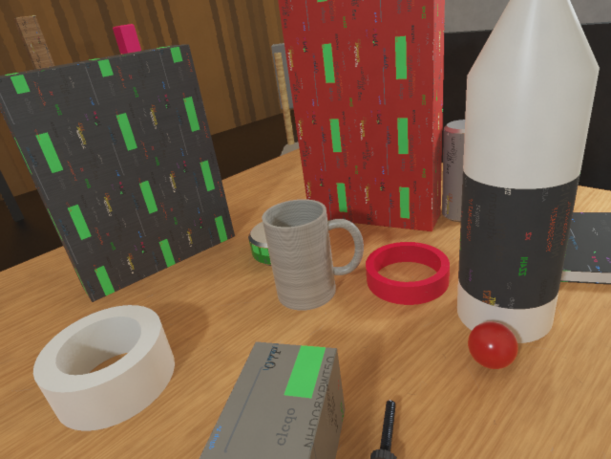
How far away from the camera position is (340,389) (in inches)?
13.00

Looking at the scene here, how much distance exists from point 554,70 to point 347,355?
0.287 m

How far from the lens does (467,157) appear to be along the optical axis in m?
0.350

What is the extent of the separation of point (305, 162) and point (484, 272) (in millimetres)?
332

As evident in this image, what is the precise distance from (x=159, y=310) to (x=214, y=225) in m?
0.160

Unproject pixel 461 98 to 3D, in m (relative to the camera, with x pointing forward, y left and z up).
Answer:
(0.810, -0.300, 0.252)

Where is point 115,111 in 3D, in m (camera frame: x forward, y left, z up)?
(0.495, 0.222, 0.138)

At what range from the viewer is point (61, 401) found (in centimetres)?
35.1

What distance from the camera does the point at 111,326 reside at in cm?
43.2

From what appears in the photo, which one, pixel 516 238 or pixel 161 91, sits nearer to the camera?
pixel 516 238

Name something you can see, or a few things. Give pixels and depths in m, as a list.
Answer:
- mug (305, 252): 0.439 m
- bolt (386, 433): 0.313 m
- box (120, 162): 0.515 m

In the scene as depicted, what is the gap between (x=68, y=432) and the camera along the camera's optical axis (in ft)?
1.206

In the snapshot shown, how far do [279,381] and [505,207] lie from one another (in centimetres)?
21.8

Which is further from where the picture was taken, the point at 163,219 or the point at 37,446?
the point at 163,219

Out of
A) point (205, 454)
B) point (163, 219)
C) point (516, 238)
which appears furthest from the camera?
point (163, 219)

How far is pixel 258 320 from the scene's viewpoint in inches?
18.39

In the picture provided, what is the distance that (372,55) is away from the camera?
0.510 metres

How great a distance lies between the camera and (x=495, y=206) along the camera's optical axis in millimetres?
337
